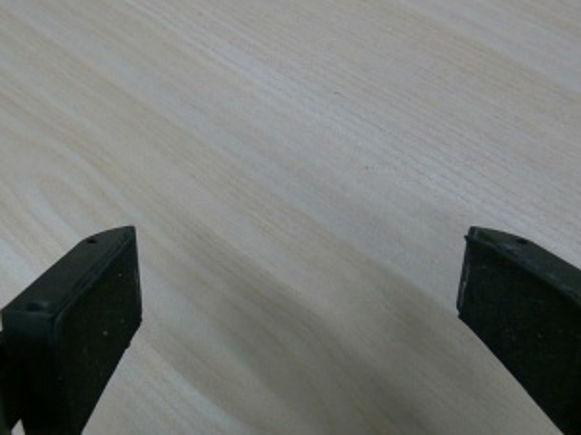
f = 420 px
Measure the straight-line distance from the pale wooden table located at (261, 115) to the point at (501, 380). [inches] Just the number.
4.2

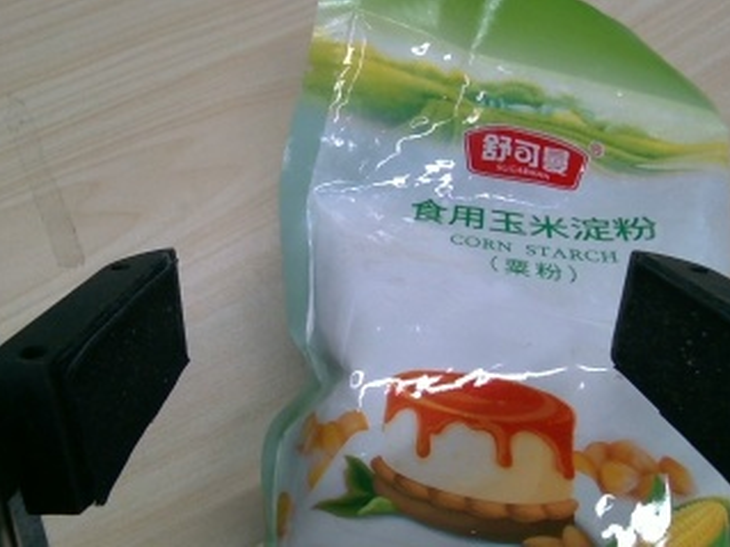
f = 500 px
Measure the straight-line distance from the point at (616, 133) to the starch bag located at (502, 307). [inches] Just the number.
3.3

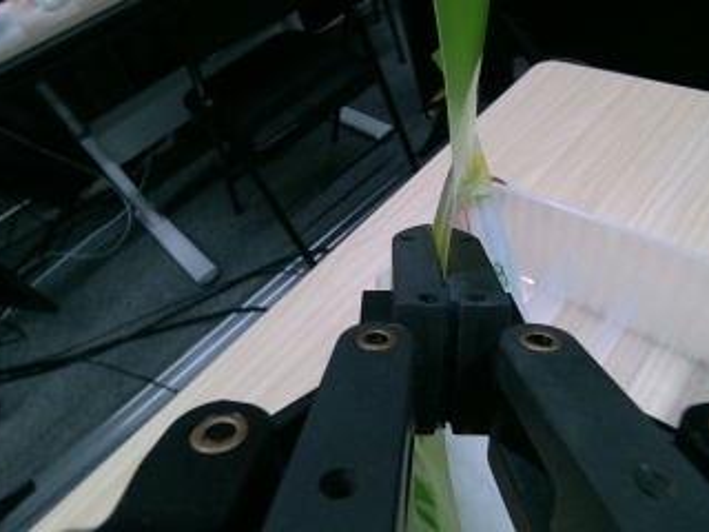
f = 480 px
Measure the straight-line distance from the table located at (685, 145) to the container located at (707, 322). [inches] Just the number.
9.4

